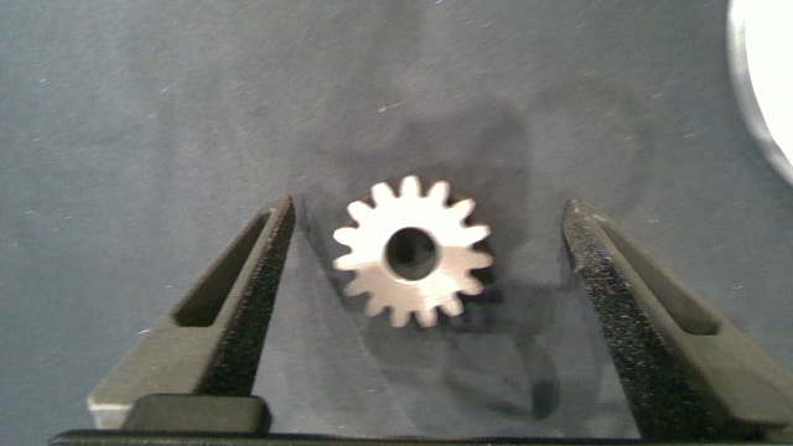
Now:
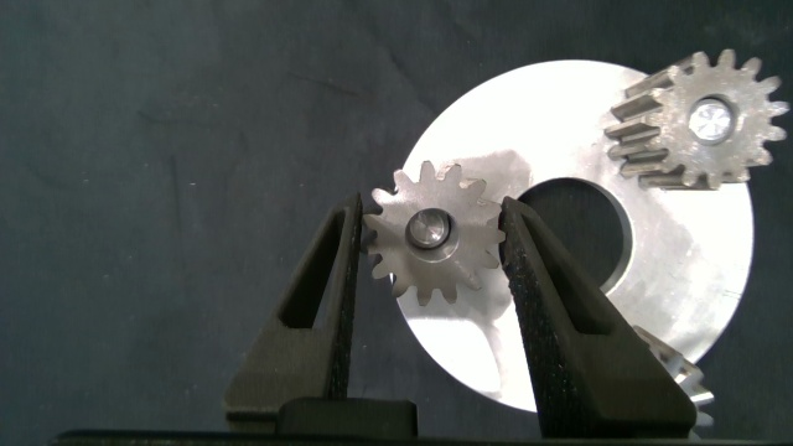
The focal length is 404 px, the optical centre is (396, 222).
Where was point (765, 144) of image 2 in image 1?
out of view
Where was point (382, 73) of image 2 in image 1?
out of view
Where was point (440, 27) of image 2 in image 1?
out of view
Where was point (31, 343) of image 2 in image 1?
out of view
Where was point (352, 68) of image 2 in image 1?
out of view
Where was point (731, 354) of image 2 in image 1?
out of view
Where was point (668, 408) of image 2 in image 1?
on the gripper
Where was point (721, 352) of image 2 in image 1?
out of view
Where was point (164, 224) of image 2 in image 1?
out of view
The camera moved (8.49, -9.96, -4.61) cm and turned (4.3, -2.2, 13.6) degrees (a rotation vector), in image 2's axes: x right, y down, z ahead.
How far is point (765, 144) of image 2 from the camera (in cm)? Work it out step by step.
Same point in image 1: out of view, so can't triangulate
Depth ≈ 15.2 cm
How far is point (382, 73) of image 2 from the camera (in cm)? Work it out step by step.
Same point in image 1: out of view, so can't triangulate
Depth ≈ 15.9 cm
